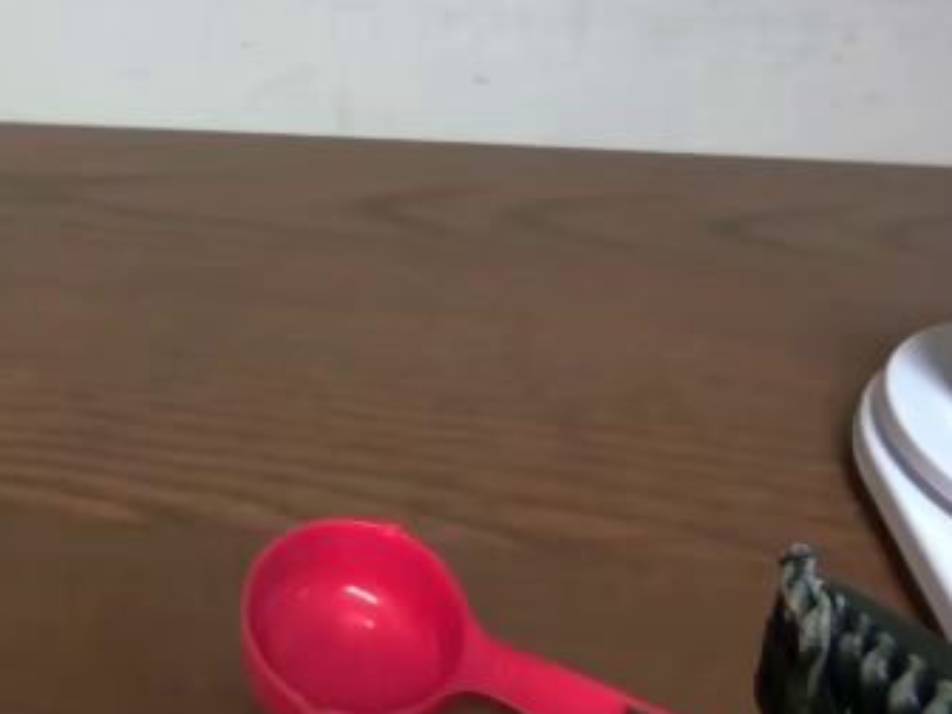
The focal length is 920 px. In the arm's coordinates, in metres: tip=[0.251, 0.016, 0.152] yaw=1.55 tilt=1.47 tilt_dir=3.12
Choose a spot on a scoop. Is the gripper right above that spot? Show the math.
Scoop: pixel (366, 641)
Going straight down, the gripper lands: below the picture
Gap right in the picture ≈ 0.010 m
Gap up in the picture ≈ 0.120 m
Picture right, in the arm's axes = (cos(yaw), sin(yaw)) = (cos(1.55), sin(1.55)) = (0.021, 1.000)
Picture up, in the arm's axes = (-sin(yaw), cos(yaw)) = (-1.000, 0.021)
Move = gap right · picture right + gap up · picture up = 0.010 · (0.021, 1.000) + 0.120 · (-1.000, 0.021) = (-0.120, 0.013) m
Goal = tip + move = (0.251, 0.016) + (-0.120, 0.013) = (0.131, 0.029) m
Length of the move = √((-0.120)² + 0.013²) = 0.121 m
Lined up (within 0.02 m)? 0.121 ≥ 0.02, so no
